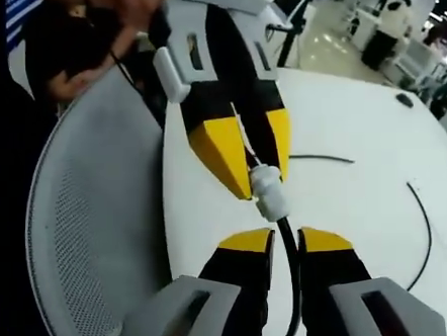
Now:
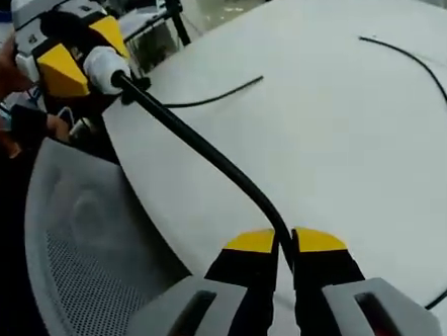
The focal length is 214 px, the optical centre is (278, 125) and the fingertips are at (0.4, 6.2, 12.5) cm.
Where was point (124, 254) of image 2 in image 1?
[127, 222]
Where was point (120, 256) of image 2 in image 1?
[123, 222]
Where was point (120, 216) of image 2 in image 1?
[140, 184]
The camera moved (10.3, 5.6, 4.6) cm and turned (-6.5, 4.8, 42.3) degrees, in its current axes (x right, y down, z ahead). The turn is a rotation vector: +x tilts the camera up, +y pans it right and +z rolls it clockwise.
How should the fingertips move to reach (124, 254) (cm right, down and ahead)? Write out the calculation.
Same point in image 1: (127, 222)
Lens distortion: too large to triangulate
Depth ~ 18.0 cm
Right of the camera ~ -19.3 cm
Down from the camera ~ 16.3 cm
From the fingertips = (right, down, depth) - fingertips = (-19.3, 16.3, 18.0) - (0.4, 6.2, 12.5) = (-19.7, 10.1, 5.5) cm
Is that point where the fingertips would close? no
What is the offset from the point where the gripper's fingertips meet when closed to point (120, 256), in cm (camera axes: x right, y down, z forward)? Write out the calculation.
Same point in image 1: (123, 222)
Lens distortion: too large to triangulate
Depth ~ 17.3 cm
Right of the camera ~ -19.6 cm
Down from the camera ~ 16.3 cm
From the fingertips = (right, down, depth) - fingertips = (-19.6, 16.3, 17.3) - (0.4, 6.2, 12.5) = (-20.0, 10.1, 4.8) cm
Is that point where the fingertips would close? no
